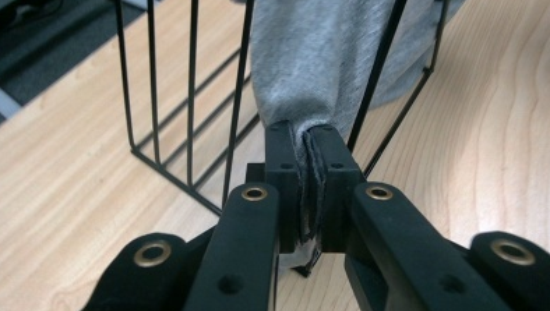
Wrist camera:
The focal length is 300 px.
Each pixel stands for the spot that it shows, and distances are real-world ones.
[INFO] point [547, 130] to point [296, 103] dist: 7.9 in
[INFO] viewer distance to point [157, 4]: 13.4 in
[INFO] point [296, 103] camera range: 5.0 in
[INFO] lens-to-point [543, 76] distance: 9.2 in
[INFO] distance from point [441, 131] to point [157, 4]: 12.7 in
